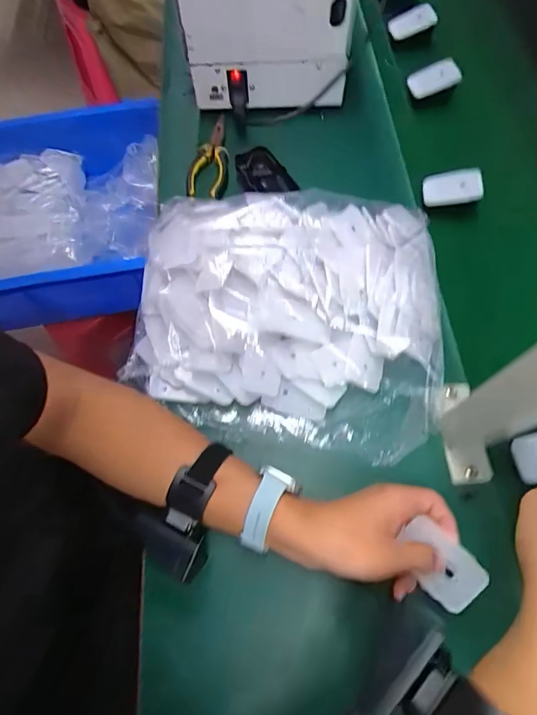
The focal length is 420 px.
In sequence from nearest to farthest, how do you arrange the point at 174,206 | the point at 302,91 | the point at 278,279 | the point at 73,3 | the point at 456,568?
the point at 456,568 → the point at 278,279 → the point at 174,206 → the point at 302,91 → the point at 73,3

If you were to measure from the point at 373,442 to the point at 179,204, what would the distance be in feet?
1.193

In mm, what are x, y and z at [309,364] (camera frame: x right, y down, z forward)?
(44, 8, 448)

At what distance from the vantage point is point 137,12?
115.6 centimetres

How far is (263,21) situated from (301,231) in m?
0.299

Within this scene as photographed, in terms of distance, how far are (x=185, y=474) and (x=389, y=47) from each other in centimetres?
75.1

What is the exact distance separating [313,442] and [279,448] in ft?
0.119

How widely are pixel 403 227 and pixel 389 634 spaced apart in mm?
410

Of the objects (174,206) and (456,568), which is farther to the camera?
(174,206)

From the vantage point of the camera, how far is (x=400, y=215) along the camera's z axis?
49.2 cm

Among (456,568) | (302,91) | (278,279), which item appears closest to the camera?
(456,568)

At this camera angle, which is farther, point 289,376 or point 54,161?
point 54,161

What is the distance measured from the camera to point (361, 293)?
44.7 centimetres

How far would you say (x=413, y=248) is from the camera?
1.548 ft

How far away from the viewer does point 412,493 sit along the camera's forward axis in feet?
1.182

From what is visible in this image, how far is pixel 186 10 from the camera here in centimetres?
51.0

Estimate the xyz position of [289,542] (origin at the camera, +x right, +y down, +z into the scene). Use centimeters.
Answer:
(1.7, 15.1, 34.0)

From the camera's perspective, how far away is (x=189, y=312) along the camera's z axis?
1.418 feet

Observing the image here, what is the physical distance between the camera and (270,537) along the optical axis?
1.134 ft

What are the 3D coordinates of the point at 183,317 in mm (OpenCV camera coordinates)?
(-88, -41, 433)

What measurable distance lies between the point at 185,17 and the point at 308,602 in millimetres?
675

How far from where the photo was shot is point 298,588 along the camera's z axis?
39.9cm
